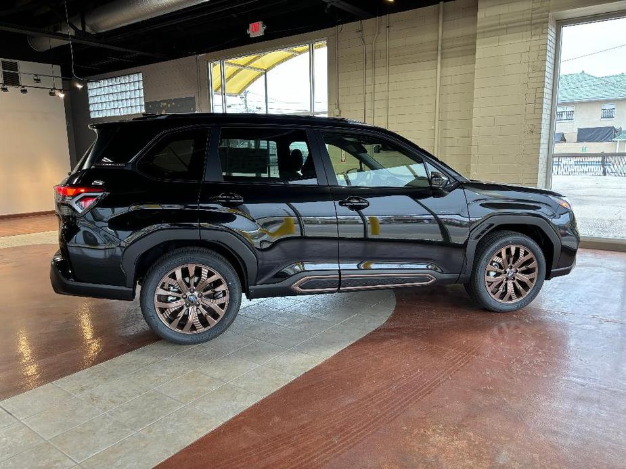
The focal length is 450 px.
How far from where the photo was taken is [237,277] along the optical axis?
11.2 feet

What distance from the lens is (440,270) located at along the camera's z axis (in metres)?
3.80

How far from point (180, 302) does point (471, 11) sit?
22.9 ft

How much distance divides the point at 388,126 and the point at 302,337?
6036 millimetres

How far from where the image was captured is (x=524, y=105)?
7.06 metres

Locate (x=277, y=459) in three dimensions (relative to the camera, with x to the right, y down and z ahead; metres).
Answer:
(-0.17, 1.07, 2.15)

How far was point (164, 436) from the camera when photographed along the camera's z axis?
231 cm

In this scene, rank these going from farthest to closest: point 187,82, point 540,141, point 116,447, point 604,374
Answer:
point 187,82 → point 540,141 → point 604,374 → point 116,447

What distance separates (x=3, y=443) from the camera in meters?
2.26

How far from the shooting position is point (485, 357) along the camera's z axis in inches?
127

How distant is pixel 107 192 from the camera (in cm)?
309

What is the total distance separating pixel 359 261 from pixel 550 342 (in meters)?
1.57

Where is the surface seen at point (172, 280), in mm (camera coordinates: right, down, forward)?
(-1030, 334, 3309)

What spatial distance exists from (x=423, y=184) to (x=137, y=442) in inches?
107

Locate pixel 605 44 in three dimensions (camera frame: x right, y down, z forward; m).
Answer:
(4.53, -2.95, 7.00)

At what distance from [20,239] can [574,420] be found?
9341 millimetres

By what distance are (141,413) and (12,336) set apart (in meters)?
1.93

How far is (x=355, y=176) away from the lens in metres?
3.60

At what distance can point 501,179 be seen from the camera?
744 centimetres

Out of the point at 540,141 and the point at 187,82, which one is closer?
the point at 540,141

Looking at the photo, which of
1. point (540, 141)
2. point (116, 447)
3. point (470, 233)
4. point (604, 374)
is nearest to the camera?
point (116, 447)

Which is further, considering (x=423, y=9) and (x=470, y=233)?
(x=423, y=9)

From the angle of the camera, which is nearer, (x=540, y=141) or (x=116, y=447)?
(x=116, y=447)
